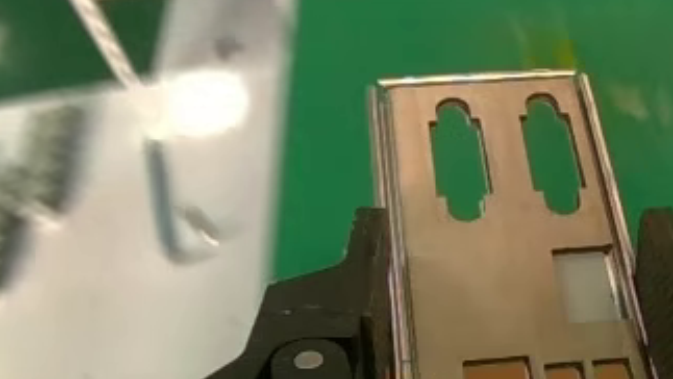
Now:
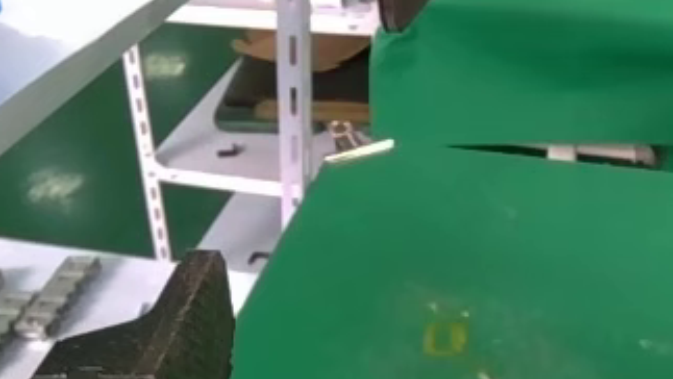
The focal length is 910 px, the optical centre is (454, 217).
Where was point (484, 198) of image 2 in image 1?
out of view
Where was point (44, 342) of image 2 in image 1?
[54, 218]
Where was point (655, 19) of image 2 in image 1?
out of view
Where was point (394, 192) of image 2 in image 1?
out of view
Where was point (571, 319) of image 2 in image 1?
out of view
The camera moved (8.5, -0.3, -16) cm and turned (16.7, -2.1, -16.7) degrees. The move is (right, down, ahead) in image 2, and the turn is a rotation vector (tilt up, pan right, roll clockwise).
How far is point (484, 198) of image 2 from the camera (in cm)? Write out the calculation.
Match in image 1: out of view, so can't triangulate
Depth ≈ 85.9 cm
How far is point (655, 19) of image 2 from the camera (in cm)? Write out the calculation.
Match in image 1: out of view, so can't triangulate
Depth ≈ 133.8 cm
